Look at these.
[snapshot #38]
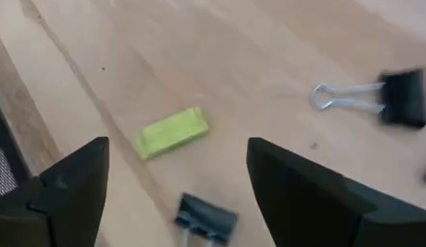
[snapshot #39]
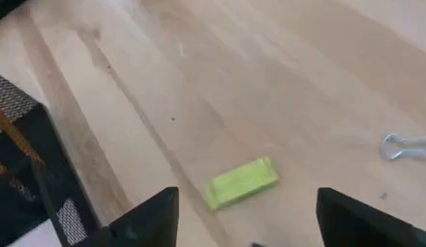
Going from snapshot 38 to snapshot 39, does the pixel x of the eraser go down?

No.

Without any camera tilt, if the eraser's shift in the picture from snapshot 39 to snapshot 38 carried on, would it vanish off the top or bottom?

Top.

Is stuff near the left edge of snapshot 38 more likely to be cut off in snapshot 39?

No.

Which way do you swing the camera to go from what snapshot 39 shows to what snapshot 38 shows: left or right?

Right.

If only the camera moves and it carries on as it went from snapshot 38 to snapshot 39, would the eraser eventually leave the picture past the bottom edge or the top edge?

The bottom edge.

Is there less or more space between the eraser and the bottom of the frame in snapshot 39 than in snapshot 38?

Less.

